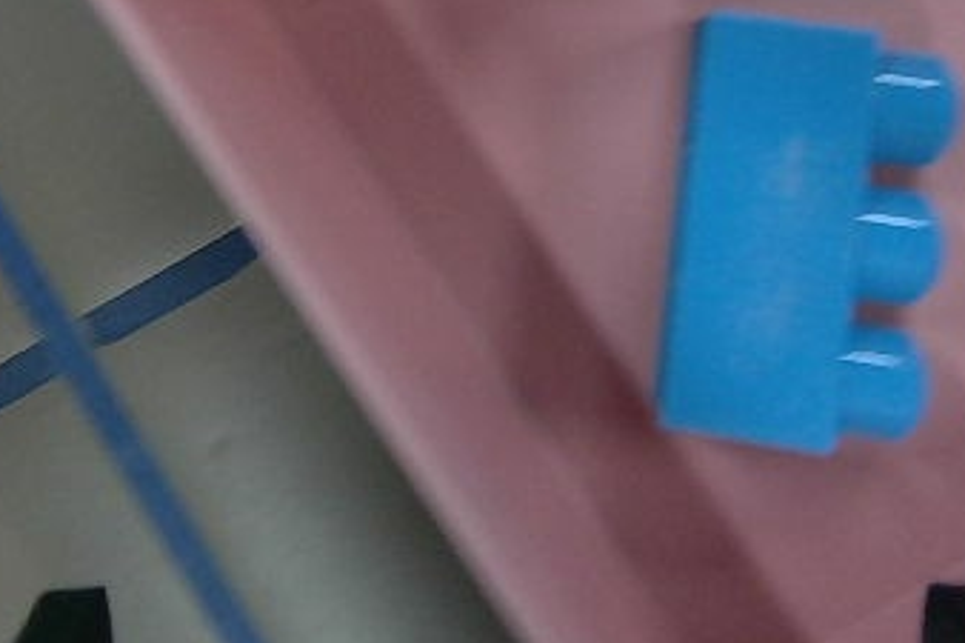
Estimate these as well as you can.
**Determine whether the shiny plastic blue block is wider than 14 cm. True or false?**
false

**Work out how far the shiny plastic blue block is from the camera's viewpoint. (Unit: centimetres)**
about 29.4 cm

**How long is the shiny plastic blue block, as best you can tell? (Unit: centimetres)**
about 9.4 cm

